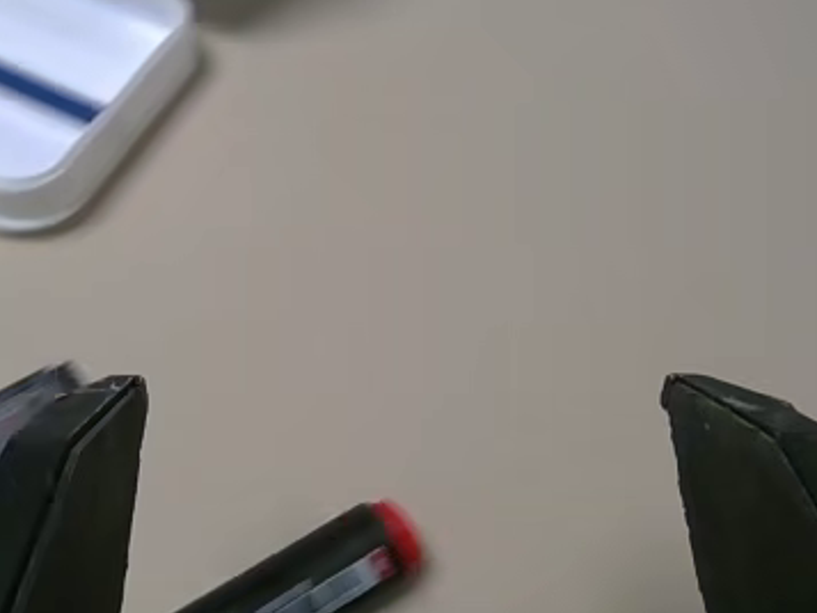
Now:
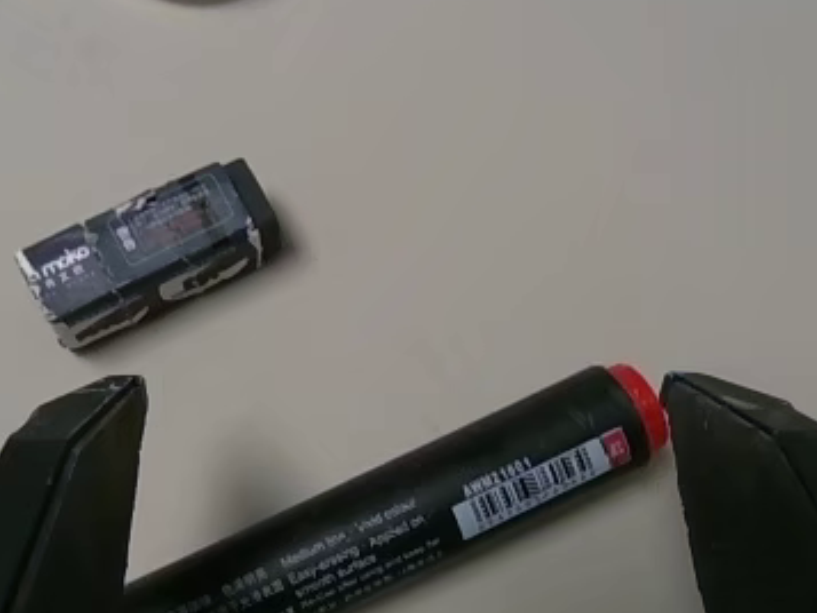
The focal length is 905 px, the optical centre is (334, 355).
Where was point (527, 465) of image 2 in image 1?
[310, 585]
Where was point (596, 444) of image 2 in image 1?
[364, 563]
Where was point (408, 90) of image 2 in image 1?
[205, 297]
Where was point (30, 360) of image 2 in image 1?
out of view
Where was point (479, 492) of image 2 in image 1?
[273, 612]
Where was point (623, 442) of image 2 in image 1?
[387, 558]
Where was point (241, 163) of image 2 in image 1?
[71, 363]
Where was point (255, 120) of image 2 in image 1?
[81, 329]
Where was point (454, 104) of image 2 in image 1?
[242, 306]
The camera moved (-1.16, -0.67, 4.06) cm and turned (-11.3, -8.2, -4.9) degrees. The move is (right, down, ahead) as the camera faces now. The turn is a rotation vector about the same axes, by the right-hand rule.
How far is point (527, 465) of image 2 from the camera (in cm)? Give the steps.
Same point in image 1: (310, 585)
Lens distortion: small
Corrected for the turn = (310, 585) rotated by (11.3, 8.2, 4.9) degrees = (427, 405)
Parallax in x = 427 - 527 = -100 px
Pixels from centre = 427 - 334 = 93 px
Depth = (focal length * move right - pixels from centre * move ahead) / parallax = (905 * (-1.16) - 93 * 4.06) / (-100) = (-1049.8 - 377.58) / (-100) = -1427.38 / (-100) = 14.3 cm
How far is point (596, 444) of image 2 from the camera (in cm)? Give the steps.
Same point in image 1: (364, 563)
Lens distortion: small
Corrected for the turn = (364, 563) rotated by (11.3, 8.2, 4.9) degrees = (483, 390)
Parallax in x = 483 - 596 = -113 px
Pixels from centre = 483 - 334 = 149 px
Depth = (focal length * move right - pixels from centre * move ahead) / parallax = (905 * (-1.16) - 149 * 4.06) / (-113) = (-1049.8 - 604.94) / (-113) = -1654.74 / (-113) = 14.6 cm
